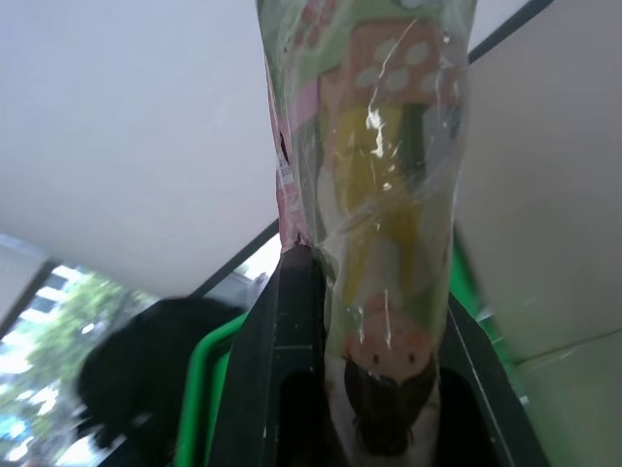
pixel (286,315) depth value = 6.5 cm
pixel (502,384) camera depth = 6.2 cm
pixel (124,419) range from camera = 78.1 cm
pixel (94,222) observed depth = 81.9 cm
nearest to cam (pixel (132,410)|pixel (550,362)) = pixel (550,362)
